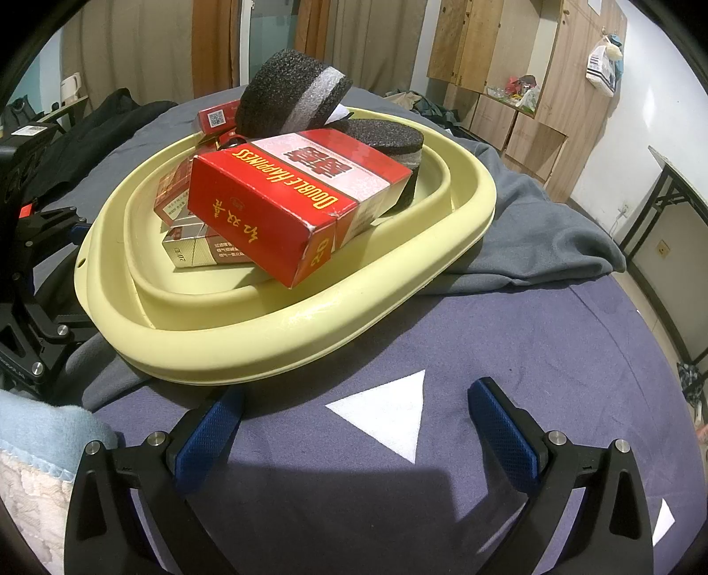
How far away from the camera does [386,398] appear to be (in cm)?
10.4

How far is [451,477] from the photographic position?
0.277ft

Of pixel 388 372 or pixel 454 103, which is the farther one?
pixel 454 103

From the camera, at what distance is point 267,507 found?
0.074 metres

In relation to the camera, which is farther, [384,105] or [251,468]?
[384,105]

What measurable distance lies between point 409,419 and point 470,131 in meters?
1.901

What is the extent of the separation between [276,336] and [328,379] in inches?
1.77

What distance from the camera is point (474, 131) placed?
1391 millimetres

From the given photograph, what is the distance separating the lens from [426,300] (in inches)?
5.28

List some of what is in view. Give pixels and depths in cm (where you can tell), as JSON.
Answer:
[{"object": "light blue towel", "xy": [40, 425]}, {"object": "purple sheet", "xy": [509, 335]}, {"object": "pale yellow basin", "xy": [275, 340], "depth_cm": 6.9}, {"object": "large red Double Happiness carton", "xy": [296, 199]}, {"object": "grey garment", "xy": [544, 238]}]

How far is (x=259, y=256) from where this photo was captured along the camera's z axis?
83 mm

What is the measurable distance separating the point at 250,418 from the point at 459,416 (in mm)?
84

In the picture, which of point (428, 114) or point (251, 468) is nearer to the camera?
point (251, 468)

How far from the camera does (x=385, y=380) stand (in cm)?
10.9

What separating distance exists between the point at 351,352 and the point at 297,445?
4.5 centimetres

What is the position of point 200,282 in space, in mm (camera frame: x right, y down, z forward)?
(-82, -11, 127)

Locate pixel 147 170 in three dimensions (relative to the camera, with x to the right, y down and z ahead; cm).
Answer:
(-16.0, -10.2, 14.6)

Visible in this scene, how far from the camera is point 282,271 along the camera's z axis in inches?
3.20
